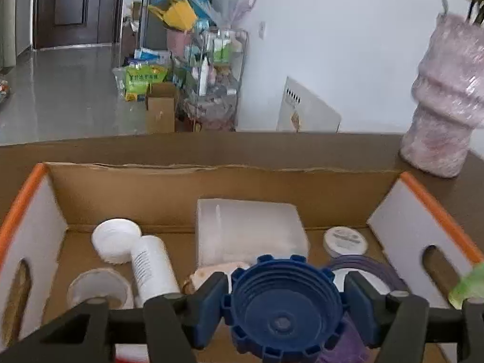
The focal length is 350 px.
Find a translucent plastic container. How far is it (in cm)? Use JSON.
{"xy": [236, 231], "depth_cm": 25.9}
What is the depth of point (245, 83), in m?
1.86
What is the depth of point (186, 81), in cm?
201.8
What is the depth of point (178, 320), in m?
0.09
